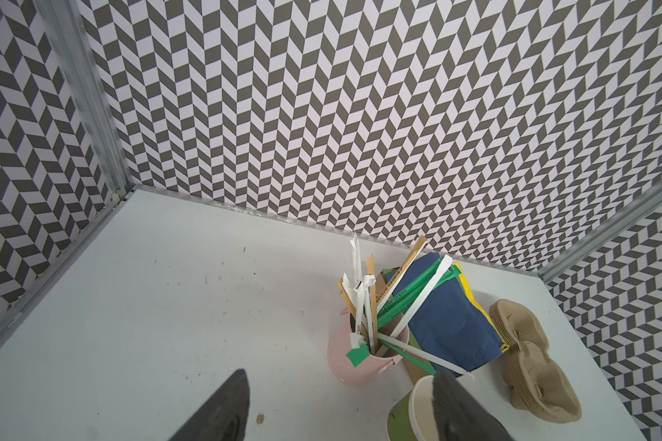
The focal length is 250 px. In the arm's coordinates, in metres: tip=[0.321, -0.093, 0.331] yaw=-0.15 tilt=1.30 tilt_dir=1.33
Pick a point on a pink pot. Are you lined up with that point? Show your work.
Pink pot: at (354, 375)
Going straight down, the gripper lands: below the picture
Offset right in the picture: about 0.125 m
Offset up in the picture: about 0.103 m
Picture right, in the arm's axes = (cos(yaw), sin(yaw)) = (cos(-0.15), sin(-0.15)) = (0.989, -0.149)
Picture up, in the arm's axes = (-sin(yaw), cos(yaw)) = (0.149, 0.989)
Move = offset right * picture right + offset up * picture up = 0.125 * (0.989, -0.149) + 0.103 * (0.149, 0.989) = (0.139, 0.083) m
Goal = tip + move = (0.321, -0.093) + (0.139, 0.083) = (0.460, -0.010) m
Distance to move = sqrt(0.139^2 + 0.083^2) = 0.162 m
Lined up (within 0.02 m)? 0.162 >= 0.02, so no
